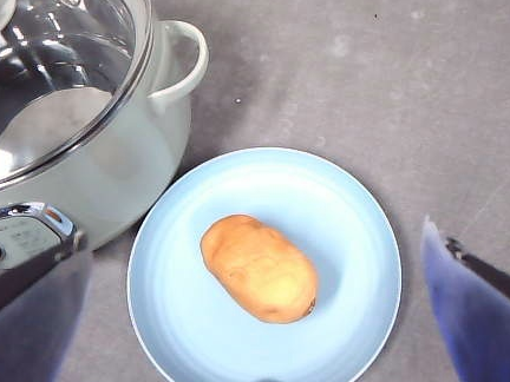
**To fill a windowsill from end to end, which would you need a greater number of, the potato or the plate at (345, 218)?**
the potato

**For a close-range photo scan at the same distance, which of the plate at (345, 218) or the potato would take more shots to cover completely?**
the plate

